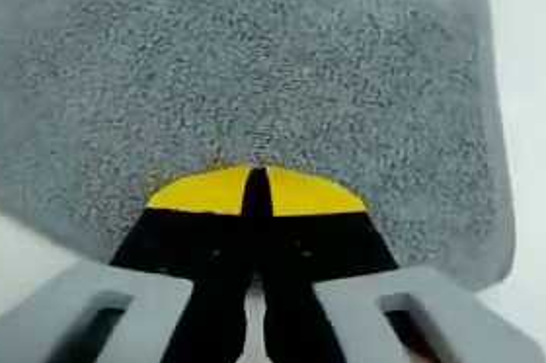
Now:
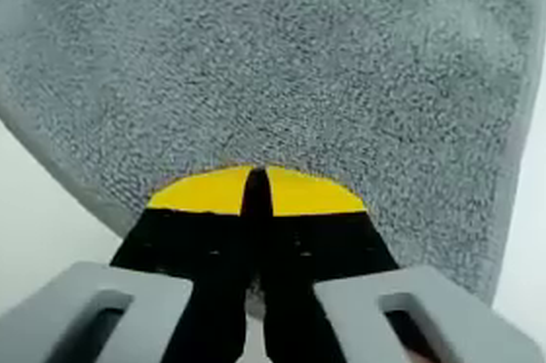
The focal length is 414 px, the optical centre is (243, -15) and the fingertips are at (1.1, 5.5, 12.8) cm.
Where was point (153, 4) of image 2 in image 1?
[101, 40]
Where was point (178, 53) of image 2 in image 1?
[141, 83]
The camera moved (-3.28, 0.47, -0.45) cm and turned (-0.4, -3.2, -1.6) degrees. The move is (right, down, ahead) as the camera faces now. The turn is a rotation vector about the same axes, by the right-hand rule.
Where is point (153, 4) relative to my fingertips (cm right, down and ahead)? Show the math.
Match in image 1: (101, 40)
Lens distortion: too large to triangulate
Estimated depth ≈ 15.3 cm
Right of the camera = (x - centre x) * depth / focal length = (153 - 243) * 15.3 / 414 = -3.3 cm
Down from the camera = (y - centre y) * depth / focal length = (4 - (-15)) * 15.3 / 414 = 0.7 cm
From the fingertips = (right, down, depth) - fingertips = (-3.3, 0.7, 15.3) - (1.1, 5.5, 12.8) = (-4.4, -4.8, 2.5) cm
Between the fingers? no
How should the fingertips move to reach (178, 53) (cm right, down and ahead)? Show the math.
Match in image 1: (141, 83)
Lens distortion: too large to triangulate
Estimated depth ≈ 14.3 cm
Right of the camera = (x - centre x) * depth / focal length = (178 - 243) * 14.3 / 414 = -2.2 cm
Down from the camera = (y - centre y) * depth / focal length = (53 - (-15)) * 14.3 / 414 = 2.3 cm
From the fingertips = (right, down, depth) - fingertips = (-2.2, 2.3, 14.3) - (1.1, 5.5, 12.8) = (-3.3, -3.2, 1.5) cm
Between the fingers? no
